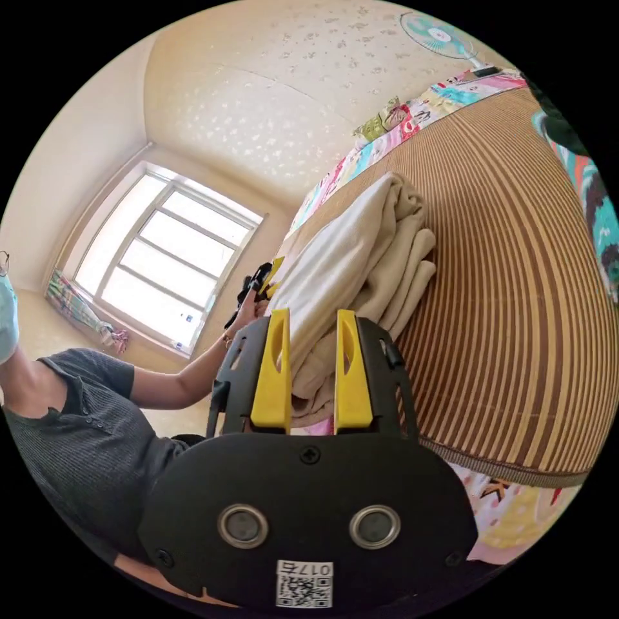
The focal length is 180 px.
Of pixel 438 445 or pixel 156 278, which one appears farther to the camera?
pixel 156 278

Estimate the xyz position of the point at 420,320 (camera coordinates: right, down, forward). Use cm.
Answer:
(12.4, 0.4, 17.9)

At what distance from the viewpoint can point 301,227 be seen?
43.94 inches

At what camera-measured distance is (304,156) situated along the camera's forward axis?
1287 mm

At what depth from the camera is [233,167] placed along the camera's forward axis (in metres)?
1.603

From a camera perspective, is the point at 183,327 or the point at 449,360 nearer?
the point at 449,360

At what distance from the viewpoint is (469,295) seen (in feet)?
0.452

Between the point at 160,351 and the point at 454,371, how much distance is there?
223.5 cm

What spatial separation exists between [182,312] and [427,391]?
2229 mm

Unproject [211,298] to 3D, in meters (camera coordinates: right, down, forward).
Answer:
(-1.111, -0.202, 1.863)

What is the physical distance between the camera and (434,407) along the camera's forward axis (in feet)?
0.409

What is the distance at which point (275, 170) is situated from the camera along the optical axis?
1539mm

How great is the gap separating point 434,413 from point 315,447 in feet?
0.454

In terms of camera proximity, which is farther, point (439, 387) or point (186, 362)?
point (186, 362)

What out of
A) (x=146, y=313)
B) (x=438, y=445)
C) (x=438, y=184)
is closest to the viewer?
(x=438, y=445)

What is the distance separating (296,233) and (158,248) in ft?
5.770

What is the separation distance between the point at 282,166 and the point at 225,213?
3.136ft

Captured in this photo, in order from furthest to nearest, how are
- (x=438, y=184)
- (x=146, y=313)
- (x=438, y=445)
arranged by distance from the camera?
(x=146, y=313), (x=438, y=184), (x=438, y=445)

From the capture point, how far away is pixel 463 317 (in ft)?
0.447

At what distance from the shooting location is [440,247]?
190 millimetres

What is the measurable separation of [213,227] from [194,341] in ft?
4.561

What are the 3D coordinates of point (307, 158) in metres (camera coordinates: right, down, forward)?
(-0.015, -1.458, 1.298)

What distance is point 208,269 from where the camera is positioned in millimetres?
1906
